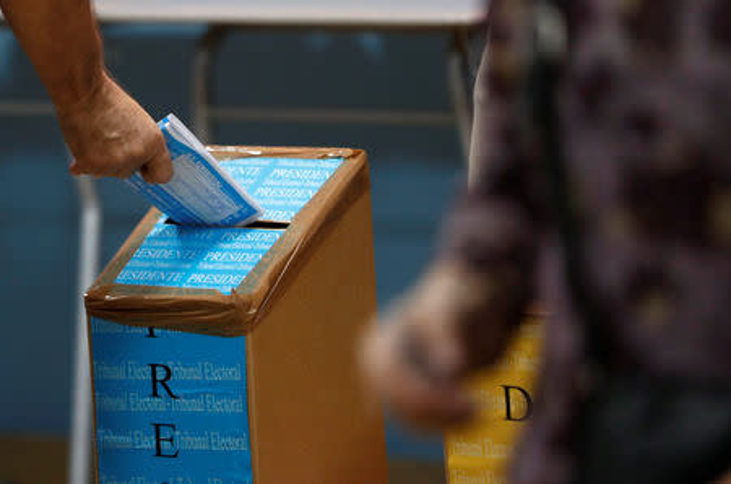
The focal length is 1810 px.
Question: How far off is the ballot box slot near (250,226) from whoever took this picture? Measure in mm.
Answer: 1873 mm

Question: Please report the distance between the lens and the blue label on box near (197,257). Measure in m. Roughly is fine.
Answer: 1.83 m

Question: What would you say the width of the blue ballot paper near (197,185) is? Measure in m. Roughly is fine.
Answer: 0.07 m

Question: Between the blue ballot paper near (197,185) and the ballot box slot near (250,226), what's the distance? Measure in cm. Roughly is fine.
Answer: 9 cm

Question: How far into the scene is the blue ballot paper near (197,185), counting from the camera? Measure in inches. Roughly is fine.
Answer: 71 in

